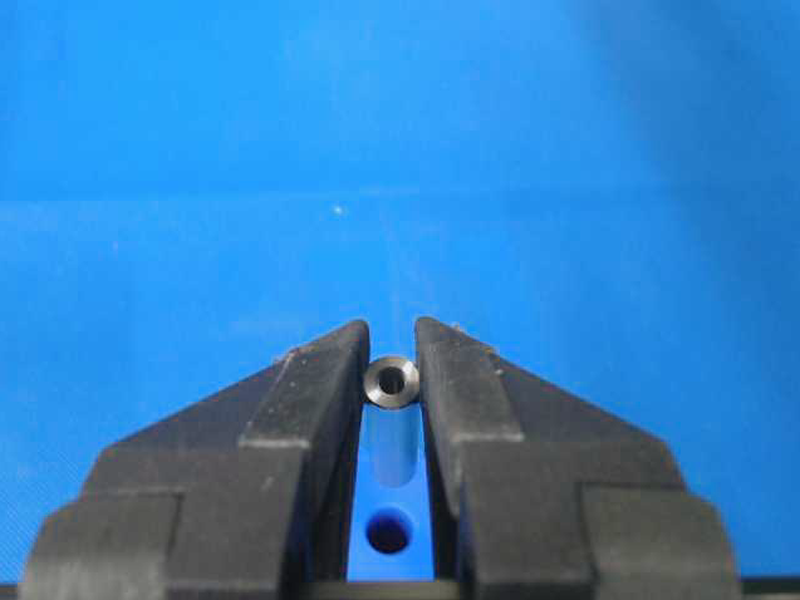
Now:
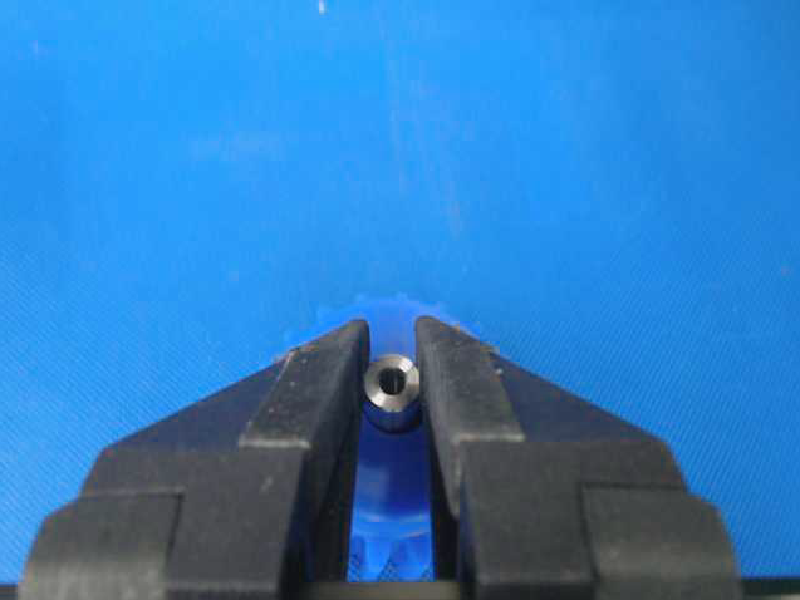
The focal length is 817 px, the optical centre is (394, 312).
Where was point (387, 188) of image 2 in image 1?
hidden
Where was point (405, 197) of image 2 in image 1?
hidden
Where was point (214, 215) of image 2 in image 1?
hidden
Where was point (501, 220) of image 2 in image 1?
hidden
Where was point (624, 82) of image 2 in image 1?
[583, 276]
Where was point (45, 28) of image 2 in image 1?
[130, 234]
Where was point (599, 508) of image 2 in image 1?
on the gripper
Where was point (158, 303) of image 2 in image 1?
hidden
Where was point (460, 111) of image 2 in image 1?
[451, 300]
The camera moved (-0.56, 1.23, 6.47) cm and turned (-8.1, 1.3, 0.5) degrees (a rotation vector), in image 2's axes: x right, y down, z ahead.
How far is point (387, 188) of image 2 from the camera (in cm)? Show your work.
Match in image 1: hidden, so can't triangulate
Estimated depth: about 24.0 cm
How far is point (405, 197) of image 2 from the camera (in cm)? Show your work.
Match in image 1: hidden, so can't triangulate
Estimated depth: about 23.9 cm
